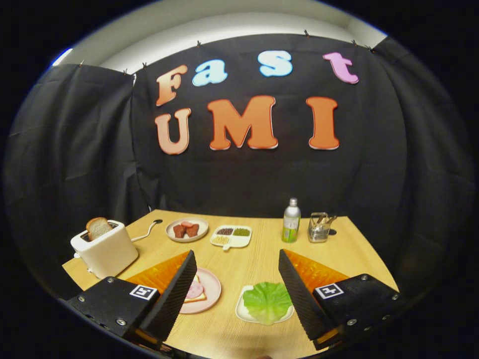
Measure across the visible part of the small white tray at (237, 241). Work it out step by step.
True size ~ 16.1 cm
Opposite edges: (210, 238), (250, 238)
Apparent size = 250 - 210 = 40 px
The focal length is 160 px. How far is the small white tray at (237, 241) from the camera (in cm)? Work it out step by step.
Distance = focal length * true size / apparent size = 160 * 16.1 / 40 = 64.4 cm
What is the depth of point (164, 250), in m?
0.548
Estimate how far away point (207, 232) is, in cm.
70.1
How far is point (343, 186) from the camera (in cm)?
72.5
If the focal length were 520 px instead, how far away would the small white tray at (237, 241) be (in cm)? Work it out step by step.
Distance = focal length * true size / apparent size = 520 * 16.1 / 40 = 209.3 cm
